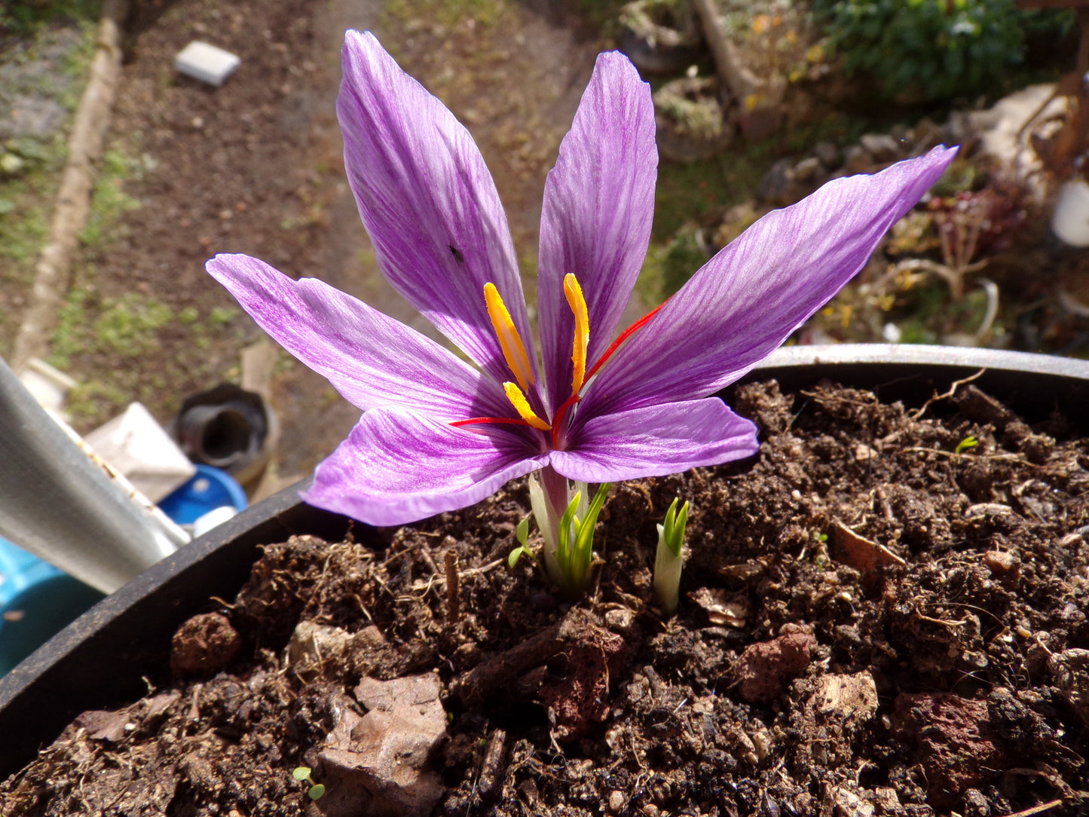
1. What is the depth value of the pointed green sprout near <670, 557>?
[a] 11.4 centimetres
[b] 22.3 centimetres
[a] 11.4 centimetres
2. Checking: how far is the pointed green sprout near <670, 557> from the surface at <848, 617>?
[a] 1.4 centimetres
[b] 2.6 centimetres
[b] 2.6 centimetres
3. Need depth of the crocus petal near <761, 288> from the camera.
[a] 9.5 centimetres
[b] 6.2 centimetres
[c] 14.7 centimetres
[a] 9.5 centimetres
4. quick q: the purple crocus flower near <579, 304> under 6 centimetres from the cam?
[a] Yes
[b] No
[b] No
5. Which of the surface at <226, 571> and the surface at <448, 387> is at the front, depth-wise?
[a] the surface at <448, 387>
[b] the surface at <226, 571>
[a] the surface at <448, 387>
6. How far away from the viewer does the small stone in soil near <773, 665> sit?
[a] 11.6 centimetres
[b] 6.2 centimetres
[a] 11.6 centimetres
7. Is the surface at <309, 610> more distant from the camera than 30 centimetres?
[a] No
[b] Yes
[a] No
